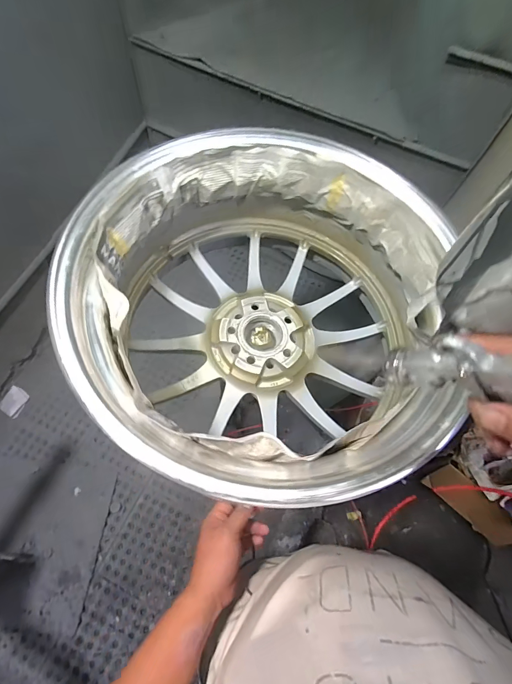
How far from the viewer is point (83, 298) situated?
15.23 inches

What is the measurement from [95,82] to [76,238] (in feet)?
2.964

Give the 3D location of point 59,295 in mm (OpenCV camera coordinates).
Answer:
(-208, -49, 360)

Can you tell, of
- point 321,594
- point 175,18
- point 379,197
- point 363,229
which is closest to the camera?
point 321,594

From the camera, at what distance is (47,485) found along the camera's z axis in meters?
1.351

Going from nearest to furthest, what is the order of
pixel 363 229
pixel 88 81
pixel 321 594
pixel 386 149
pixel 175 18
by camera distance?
pixel 321 594 → pixel 363 229 → pixel 88 81 → pixel 386 149 → pixel 175 18

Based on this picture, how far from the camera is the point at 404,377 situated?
255mm

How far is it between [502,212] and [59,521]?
161.6 centimetres

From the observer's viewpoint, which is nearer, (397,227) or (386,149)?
(397,227)

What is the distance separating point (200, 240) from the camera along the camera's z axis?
608 mm

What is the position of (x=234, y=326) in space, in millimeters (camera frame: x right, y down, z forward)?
(-34, -25, 542)

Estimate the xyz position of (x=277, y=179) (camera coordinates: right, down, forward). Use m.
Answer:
(0.032, -0.242, 0.509)

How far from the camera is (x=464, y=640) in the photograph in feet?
0.880

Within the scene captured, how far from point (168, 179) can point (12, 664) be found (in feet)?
5.113

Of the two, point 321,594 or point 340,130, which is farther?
point 340,130

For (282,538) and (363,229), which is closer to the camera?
(363,229)

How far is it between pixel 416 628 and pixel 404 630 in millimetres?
10

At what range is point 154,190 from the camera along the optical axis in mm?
455

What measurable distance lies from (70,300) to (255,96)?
1.126m

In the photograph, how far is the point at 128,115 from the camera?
1.122 meters

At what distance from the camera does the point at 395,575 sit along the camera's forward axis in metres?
0.343

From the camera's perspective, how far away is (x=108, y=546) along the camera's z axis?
4.099 ft

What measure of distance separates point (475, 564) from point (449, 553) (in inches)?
3.77
